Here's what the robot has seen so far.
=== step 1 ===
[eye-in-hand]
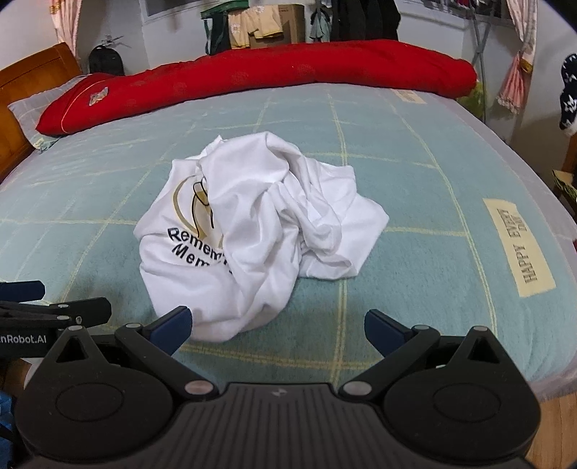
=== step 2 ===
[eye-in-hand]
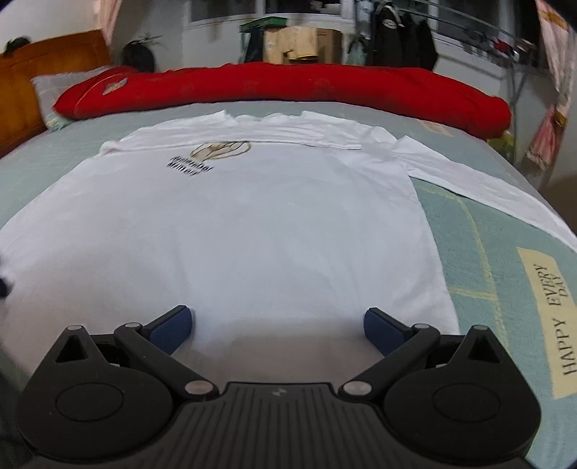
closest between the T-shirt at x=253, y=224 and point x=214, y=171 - the T-shirt at x=253, y=224
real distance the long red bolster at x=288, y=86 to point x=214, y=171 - 0.516 m
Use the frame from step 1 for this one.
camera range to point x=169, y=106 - 0.693 m
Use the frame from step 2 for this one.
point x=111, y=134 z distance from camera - 0.514 m
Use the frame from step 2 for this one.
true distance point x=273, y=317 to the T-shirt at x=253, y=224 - 0.085 m
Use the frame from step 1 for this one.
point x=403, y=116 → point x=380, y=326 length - 0.540 m
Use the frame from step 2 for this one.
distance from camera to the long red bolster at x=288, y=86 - 0.636 m
